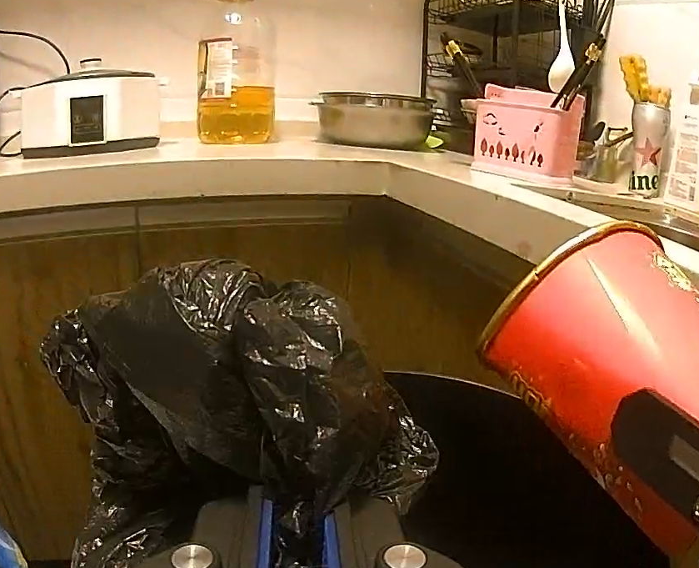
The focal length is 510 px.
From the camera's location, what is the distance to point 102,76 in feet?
2.49

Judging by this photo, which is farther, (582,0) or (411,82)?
(411,82)

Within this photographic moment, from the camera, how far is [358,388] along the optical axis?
9.8cm

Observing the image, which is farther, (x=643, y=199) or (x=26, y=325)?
(x=643, y=199)

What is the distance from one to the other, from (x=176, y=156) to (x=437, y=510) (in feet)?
1.84

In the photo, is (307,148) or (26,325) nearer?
(26,325)

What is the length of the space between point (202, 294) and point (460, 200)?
1.523ft

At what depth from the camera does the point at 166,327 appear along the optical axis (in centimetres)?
9.0

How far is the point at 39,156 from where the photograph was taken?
76.7cm

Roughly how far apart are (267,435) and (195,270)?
3.6cm

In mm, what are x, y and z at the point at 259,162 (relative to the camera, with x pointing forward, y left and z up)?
(644, 113, 158)

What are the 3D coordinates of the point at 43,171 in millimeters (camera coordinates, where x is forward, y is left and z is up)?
(548, 373, 149)

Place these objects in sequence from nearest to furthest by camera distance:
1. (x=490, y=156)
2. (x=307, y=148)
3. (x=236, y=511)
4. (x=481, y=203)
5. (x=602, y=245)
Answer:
(x=236, y=511) → (x=602, y=245) → (x=481, y=203) → (x=490, y=156) → (x=307, y=148)

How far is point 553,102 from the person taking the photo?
2.085ft

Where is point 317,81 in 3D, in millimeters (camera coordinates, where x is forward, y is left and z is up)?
(1184, 70, 493)

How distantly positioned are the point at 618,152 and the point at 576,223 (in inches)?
28.42

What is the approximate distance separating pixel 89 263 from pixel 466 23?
3.505 feet

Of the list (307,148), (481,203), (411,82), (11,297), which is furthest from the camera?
(411,82)

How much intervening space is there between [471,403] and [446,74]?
115.3 cm

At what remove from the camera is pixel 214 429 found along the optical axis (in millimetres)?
90

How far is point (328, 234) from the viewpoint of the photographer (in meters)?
0.73

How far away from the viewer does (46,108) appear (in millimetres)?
733

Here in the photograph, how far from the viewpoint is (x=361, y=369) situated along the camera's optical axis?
3.97 inches
